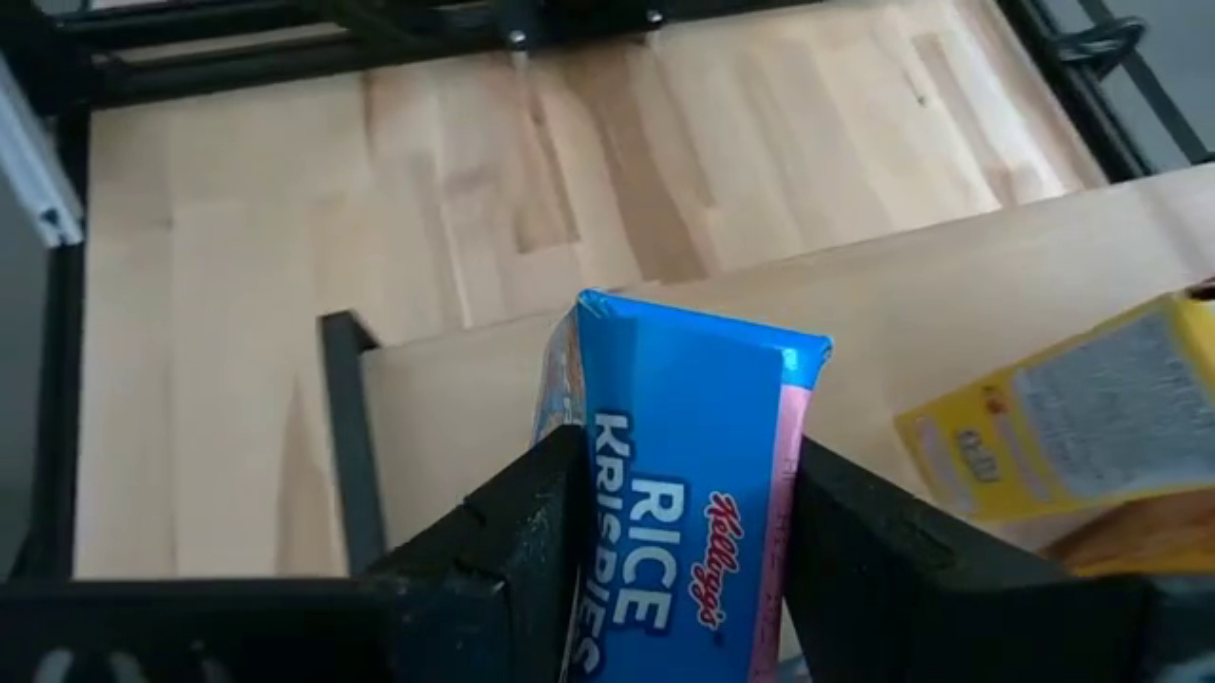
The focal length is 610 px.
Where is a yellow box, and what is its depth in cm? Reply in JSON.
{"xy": [1077, 429], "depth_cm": 15.6}
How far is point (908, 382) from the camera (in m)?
0.241
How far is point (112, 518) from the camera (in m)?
0.342
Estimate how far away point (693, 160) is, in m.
0.452
